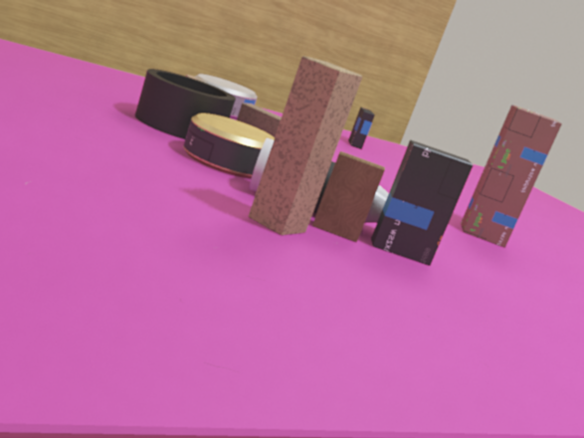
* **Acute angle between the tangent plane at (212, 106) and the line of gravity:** 0°
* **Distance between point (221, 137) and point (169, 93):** 11 cm
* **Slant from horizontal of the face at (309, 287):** 0°
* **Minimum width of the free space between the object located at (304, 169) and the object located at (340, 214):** 2 cm
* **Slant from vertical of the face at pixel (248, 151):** 0°
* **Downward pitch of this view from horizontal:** 15°
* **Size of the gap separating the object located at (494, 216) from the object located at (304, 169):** 25 cm
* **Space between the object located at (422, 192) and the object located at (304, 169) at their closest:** 6 cm
